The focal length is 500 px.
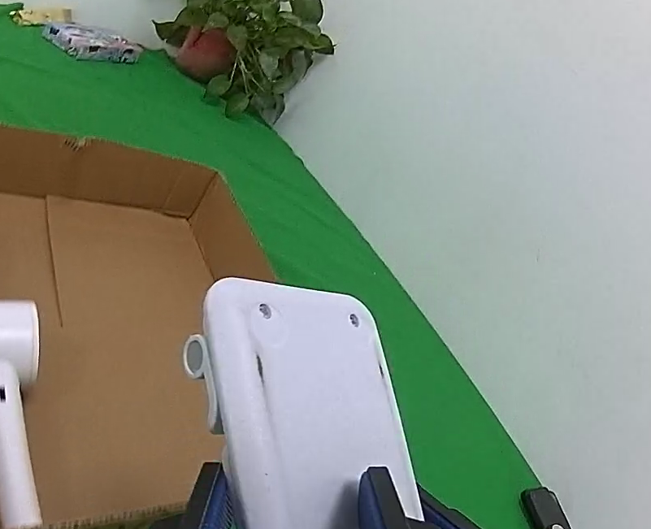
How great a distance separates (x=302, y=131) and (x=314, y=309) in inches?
38.63

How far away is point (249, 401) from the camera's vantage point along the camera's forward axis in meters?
0.112

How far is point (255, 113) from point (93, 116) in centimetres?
49.7

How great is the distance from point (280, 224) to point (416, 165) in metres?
0.290

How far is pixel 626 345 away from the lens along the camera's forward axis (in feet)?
1.938

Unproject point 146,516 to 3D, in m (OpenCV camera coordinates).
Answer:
(-0.088, 0.122, 0.211)

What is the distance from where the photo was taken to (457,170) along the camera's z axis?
808mm

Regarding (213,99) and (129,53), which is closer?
(129,53)

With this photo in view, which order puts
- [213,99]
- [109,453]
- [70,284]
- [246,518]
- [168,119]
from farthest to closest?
[213,99]
[168,119]
[70,284]
[109,453]
[246,518]

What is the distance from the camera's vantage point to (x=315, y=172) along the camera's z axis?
1031 millimetres

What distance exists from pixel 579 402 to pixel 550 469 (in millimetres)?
107

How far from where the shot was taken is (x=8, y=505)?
191 millimetres

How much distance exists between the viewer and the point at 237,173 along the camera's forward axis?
30.81 inches

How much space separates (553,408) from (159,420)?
55.9 cm

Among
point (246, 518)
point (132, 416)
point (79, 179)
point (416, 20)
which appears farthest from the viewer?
point (416, 20)

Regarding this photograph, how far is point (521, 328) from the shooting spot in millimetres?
702

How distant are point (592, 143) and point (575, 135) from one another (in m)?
0.031

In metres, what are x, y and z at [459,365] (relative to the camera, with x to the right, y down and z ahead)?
(0.213, 0.154, 0.756)

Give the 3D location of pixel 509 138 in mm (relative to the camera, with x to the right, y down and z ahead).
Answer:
(293, -209, 749)

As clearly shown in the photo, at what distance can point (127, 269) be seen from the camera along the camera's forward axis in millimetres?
432

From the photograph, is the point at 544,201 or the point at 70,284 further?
the point at 544,201

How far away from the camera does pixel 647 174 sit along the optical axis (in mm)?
594

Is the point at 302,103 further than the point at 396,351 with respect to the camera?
Yes
